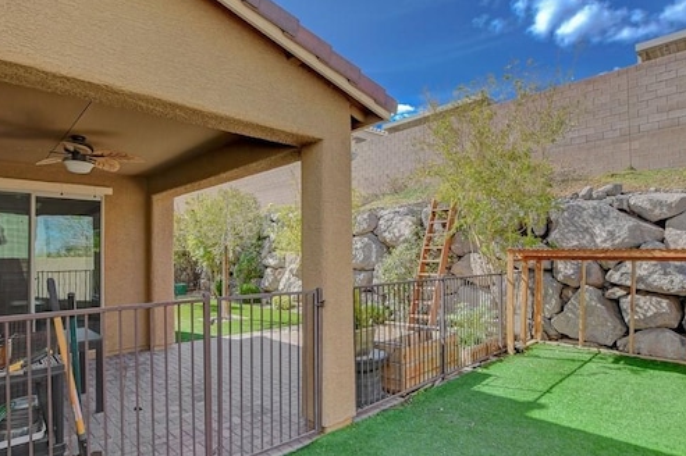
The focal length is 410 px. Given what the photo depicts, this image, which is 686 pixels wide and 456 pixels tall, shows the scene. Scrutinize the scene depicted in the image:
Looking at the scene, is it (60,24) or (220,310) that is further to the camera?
(220,310)

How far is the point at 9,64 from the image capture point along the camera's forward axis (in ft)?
7.92

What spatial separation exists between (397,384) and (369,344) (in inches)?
27.8

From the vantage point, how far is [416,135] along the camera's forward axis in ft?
36.6

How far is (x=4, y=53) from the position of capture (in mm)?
2363

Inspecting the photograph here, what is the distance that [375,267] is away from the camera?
37.5 feet

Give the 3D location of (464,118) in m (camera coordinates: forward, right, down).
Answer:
(7.66, 2.28, -2.03)

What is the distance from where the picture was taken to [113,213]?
7303 mm

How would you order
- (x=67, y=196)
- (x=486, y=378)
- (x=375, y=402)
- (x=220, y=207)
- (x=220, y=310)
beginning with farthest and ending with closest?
(x=220, y=207)
(x=67, y=196)
(x=486, y=378)
(x=375, y=402)
(x=220, y=310)

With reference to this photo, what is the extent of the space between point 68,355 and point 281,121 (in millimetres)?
2448

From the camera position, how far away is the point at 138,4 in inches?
112

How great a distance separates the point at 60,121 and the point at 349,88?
3.05 m

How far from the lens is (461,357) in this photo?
621 centimetres

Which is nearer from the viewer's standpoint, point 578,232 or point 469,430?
point 469,430

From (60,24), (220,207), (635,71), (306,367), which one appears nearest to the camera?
(60,24)

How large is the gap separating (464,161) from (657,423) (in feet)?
15.7

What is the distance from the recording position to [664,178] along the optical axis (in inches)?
302

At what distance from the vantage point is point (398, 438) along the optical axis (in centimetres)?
387

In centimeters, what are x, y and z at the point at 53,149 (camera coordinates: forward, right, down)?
(556, -377, -102)

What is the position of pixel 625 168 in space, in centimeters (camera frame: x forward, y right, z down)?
(834, 588, -122)

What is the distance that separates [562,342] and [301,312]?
6.24 meters

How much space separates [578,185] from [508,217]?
243cm

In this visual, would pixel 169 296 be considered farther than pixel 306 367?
Yes
